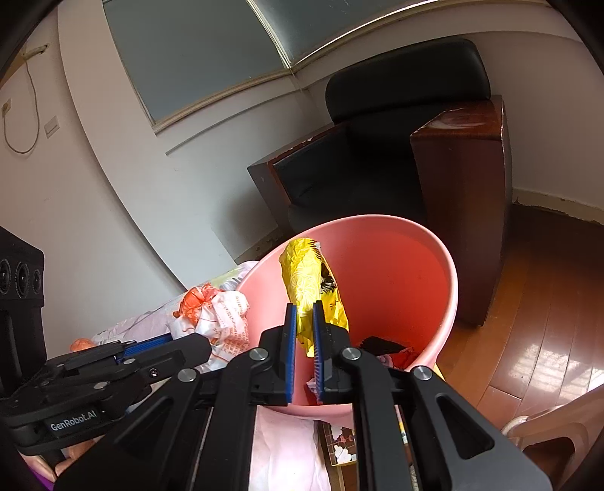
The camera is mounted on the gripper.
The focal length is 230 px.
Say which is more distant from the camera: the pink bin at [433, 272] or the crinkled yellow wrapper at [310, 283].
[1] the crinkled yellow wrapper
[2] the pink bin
2
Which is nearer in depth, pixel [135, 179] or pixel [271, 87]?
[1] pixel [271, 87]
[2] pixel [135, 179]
2
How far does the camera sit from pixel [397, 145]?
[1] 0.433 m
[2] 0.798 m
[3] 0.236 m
2
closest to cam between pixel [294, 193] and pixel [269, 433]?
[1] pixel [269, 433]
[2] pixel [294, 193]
1
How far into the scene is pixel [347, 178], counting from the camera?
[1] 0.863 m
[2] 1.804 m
1
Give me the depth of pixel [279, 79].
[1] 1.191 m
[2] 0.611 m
1
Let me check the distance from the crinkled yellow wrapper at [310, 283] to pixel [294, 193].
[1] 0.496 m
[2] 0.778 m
2
